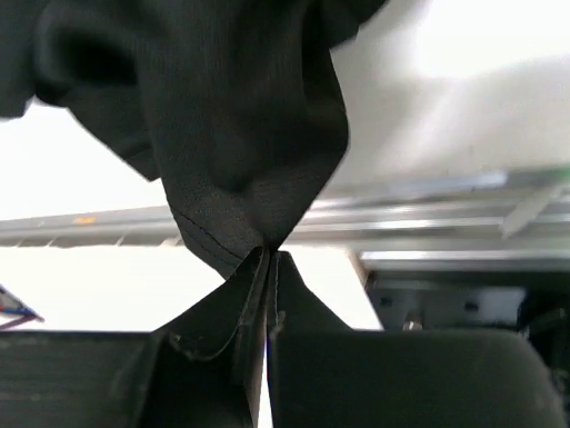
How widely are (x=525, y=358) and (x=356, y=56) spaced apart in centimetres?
12.4

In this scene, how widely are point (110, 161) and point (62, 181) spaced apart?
0.057 metres

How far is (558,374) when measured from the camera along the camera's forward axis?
0.147 metres

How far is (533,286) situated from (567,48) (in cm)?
10.3

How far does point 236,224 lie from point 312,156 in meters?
0.036

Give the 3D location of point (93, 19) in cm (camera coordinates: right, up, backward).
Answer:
(-5.3, 5.4, -12.0)

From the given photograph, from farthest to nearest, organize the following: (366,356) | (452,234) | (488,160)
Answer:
(452,234) > (488,160) > (366,356)

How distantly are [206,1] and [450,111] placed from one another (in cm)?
8.5

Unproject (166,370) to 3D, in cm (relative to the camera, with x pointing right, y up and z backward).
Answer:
(-1.0, -1.3, -3.7)

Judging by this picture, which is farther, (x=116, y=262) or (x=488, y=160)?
(x=116, y=262)

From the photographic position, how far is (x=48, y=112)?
0.737 feet

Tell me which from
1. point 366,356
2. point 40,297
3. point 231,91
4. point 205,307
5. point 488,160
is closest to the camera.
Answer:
point 366,356

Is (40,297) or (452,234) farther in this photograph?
(40,297)

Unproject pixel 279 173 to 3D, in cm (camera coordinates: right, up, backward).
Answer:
(-0.2, 1.2, -13.2)

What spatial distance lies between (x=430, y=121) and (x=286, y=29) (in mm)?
64

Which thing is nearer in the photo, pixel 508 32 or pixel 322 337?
pixel 322 337

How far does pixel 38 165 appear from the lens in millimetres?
267

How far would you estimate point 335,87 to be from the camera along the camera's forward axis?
0.420ft

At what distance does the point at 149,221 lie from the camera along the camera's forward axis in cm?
27.0

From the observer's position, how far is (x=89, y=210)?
0.941 feet

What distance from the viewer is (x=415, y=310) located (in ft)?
0.743

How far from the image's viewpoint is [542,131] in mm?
136

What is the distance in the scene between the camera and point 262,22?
110 mm
